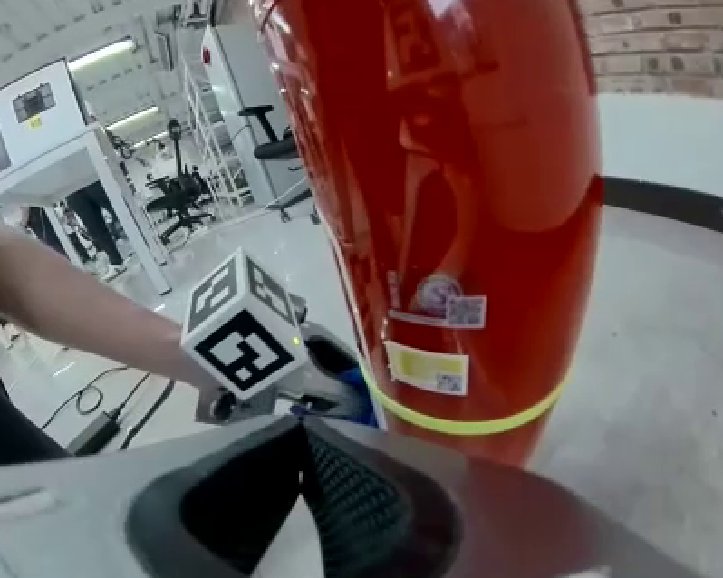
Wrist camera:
Between the point at (209, 33) and the point at (153, 42), the object deeper in the scene is the point at (153, 42).
Of the two, the point at (263, 163) and the point at (214, 403), the one nearest the camera is the point at (214, 403).
Comparing the point at (165, 221) and the point at (120, 395), the more distant object is the point at (165, 221).
From the viewpoint of this photo, the point at (245, 272) is 17 cm away.
